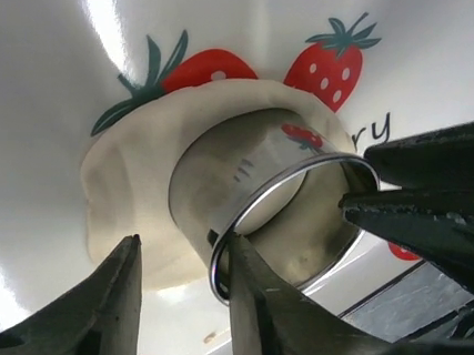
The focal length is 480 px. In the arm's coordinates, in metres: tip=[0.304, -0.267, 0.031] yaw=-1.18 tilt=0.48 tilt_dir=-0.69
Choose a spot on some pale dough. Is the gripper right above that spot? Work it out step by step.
Pale dough: at (133, 154)
Going straight down, the gripper lands at: (184, 244)
Error right in the picture ≈ -0.009 m
Error up in the picture ≈ 0.028 m
Picture right, in the arm's axes = (cos(yaw), sin(yaw)) = (cos(-1.18), sin(-1.18)) = (0.381, -0.925)
Picture up, in the arm's axes = (-sin(yaw), cos(yaw)) = (0.925, 0.381)
Move = error right × picture right + error up × picture up = -0.009 × (0.381, -0.925) + 0.028 × (0.925, 0.381) = (0.022, 0.019) m
Goal = tip + move = (0.304, -0.267) + (0.022, 0.019) = (0.326, -0.248) m
Length of the move = √(0.022² + 0.019²) = 0.029 m
Lined up (within 0.02 m)? 0.029 ≥ 0.02, so no
